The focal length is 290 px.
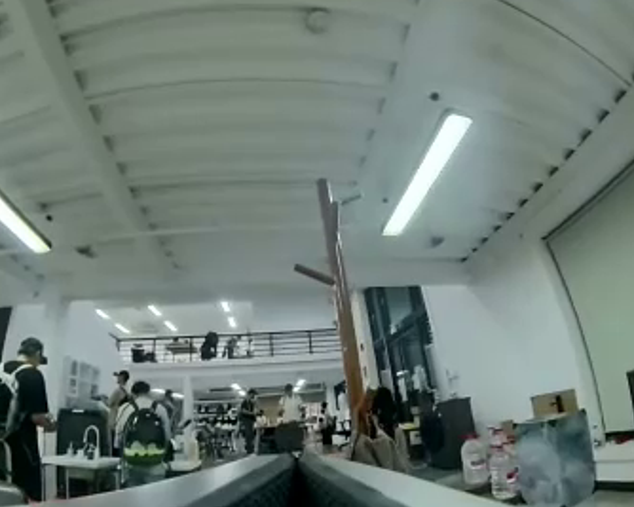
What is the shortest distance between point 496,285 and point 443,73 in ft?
9.649

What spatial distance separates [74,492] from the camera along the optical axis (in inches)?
76.73

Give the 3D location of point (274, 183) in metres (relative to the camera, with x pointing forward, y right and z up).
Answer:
(2.616, -0.380, 0.645)

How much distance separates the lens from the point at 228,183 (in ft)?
8.299

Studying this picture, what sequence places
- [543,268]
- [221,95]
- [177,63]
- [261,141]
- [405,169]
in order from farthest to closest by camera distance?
1. [543,268]
2. [405,169]
3. [261,141]
4. [221,95]
5. [177,63]

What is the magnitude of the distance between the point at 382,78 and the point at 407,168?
0.920 metres

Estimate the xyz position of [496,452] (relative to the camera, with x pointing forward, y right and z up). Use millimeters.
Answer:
(2385, 2021, -2054)

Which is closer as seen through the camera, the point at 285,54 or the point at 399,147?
the point at 285,54

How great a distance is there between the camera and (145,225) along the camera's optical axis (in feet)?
8.768

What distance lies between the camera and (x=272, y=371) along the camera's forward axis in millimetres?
5795

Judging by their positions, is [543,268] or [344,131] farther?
[543,268]

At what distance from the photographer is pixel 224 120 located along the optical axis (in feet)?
6.616

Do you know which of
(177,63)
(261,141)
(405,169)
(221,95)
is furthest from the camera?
(405,169)

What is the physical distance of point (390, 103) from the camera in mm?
2023

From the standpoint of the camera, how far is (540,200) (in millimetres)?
2985

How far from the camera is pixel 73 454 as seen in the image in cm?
214.8

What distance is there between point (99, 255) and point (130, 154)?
1693 millimetres

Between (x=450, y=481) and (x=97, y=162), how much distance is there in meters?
4.812

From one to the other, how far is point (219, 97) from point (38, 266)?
11.082 feet

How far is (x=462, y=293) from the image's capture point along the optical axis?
4379mm

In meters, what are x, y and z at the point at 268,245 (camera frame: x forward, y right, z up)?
(3.418, -0.574, 0.098)

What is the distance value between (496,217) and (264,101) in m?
3.050

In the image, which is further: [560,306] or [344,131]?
[560,306]
